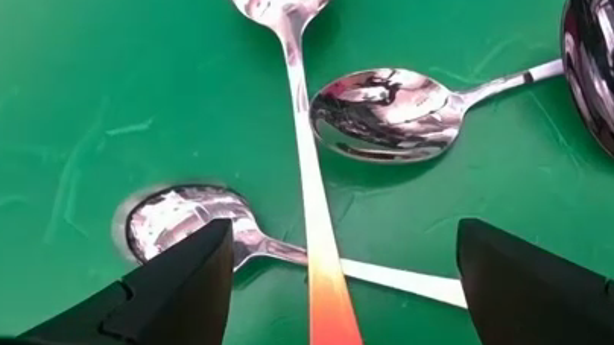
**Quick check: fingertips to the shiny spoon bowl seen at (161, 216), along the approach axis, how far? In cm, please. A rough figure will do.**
4 centimeters

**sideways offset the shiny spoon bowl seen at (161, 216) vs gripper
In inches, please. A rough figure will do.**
2 inches to the left

